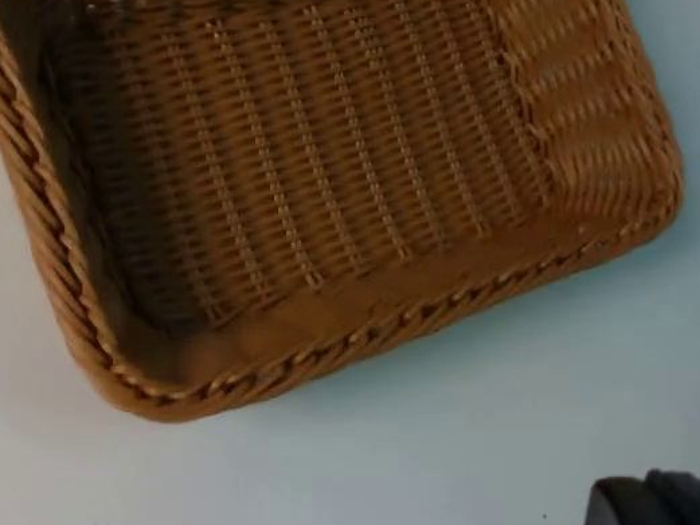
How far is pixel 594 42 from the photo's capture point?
16.61 inches

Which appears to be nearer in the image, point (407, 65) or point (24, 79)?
point (24, 79)

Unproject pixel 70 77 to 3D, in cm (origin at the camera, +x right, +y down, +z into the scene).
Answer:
(-11.9, -7.9, 35.5)

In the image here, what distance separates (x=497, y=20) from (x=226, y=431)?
0.263m

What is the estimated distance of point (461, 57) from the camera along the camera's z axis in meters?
0.437

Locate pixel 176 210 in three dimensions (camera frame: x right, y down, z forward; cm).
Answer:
(-7.5, -2.3, 35.9)

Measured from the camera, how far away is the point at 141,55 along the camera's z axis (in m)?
0.372

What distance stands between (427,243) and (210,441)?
0.143 m

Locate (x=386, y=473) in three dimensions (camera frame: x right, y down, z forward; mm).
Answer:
(17, 96, 371)

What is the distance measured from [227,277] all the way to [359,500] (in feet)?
0.377

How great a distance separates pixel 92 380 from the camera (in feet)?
0.940

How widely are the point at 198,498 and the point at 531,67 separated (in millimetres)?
279

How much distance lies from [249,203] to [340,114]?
0.068 metres

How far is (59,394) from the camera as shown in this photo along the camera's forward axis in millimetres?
324

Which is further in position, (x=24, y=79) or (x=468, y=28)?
(x=468, y=28)

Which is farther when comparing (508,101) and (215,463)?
(508,101)

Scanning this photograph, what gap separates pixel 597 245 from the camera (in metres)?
0.383

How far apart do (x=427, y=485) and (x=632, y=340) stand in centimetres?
14.7

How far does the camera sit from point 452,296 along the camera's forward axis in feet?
1.141

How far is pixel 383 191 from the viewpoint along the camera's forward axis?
0.403 metres

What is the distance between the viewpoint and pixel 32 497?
0.311 meters
